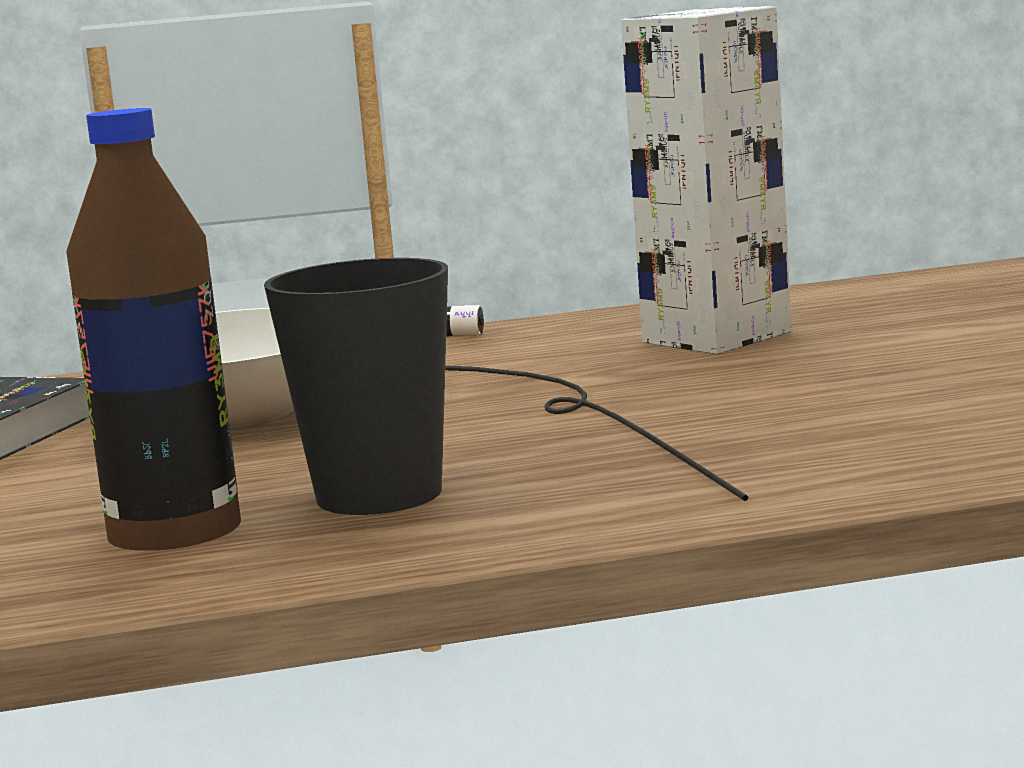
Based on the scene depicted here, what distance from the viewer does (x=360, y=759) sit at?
213.1 centimetres

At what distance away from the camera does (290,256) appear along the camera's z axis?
13.617 feet

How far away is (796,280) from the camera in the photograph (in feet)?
14.10

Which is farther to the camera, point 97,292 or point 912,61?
point 912,61

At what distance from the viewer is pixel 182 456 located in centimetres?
85.2

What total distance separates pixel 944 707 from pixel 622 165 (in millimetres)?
2250

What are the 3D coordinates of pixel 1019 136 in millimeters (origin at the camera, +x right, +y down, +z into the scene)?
(1200, -585, 4277)

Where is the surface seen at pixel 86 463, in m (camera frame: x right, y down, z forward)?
(-0.241, 0.045, 1.023)

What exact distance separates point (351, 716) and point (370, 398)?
57.18 inches

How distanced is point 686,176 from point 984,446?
0.31 meters

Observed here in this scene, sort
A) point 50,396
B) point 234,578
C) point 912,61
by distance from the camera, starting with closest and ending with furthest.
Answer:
point 234,578 < point 50,396 < point 912,61

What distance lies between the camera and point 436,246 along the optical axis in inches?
164.68

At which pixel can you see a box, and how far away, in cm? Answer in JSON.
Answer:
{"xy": [708, 177], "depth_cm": 112.6}

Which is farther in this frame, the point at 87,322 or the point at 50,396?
the point at 50,396

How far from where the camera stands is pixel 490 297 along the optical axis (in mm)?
4224

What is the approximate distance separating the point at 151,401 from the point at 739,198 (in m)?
0.45

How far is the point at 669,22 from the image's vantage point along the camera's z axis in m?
1.12

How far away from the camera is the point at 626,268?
424.5 cm
